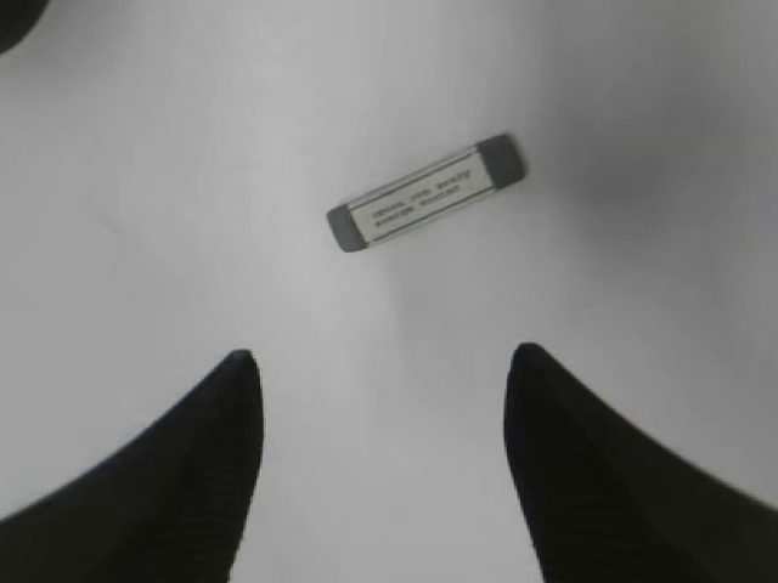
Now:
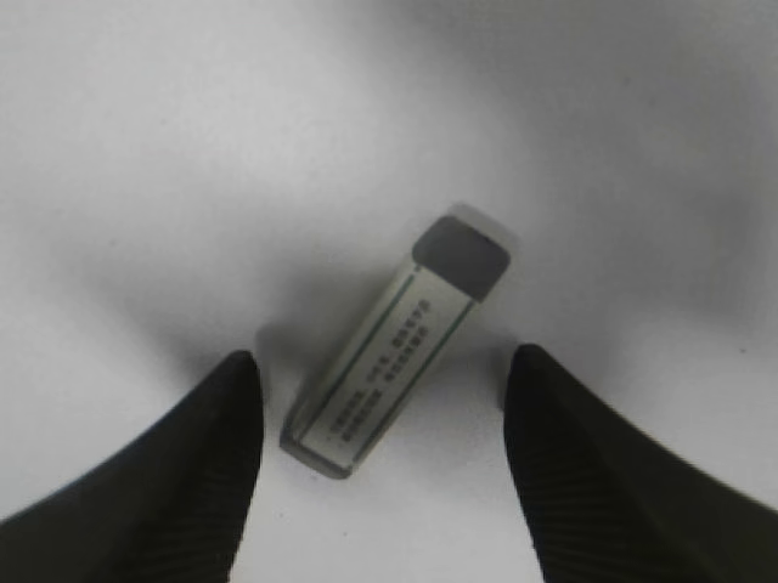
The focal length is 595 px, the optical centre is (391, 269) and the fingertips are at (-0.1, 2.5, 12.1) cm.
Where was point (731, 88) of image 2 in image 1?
[682, 146]
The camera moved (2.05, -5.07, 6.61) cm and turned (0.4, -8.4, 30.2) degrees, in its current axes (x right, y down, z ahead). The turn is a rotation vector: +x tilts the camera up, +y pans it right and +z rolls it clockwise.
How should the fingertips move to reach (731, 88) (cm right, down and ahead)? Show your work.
Match in image 1: (682, 146)
Lens distortion: small
With the camera's turn undone = (682, 146) rotated by (-0.4, 8.4, -30.2) degrees = (682, -22)
Shift in y = -22 - 88 = -110 px
Pixels from centre = -22 - 269 = -291 px
Depth = (focal length * move down - pixels from centre * move ahead) / shift = (595 * (-5.07) - (-291) * 6.61) / (-110) = (-3016.65 - (-1923.51)) / (-110) = -1093.14 / (-110) = 9.9 cm
Right of the camera = (x - centre x) * depth / focal length = (731 - 391) * 9.9 / 595 = 5.7 cm
Down from the camera = (y - centre y) * depth / focal length = (88 - 269) * 9.9 / 595 = -3.0 cm
From the fingertips = (right, down, depth) - fingertips = (5.7, -3.0, 9.9) - (-0.1, 2.5, 12.1) = (5.8, -5.5, -2.2) cm
Is that point where the fingertips would close? no
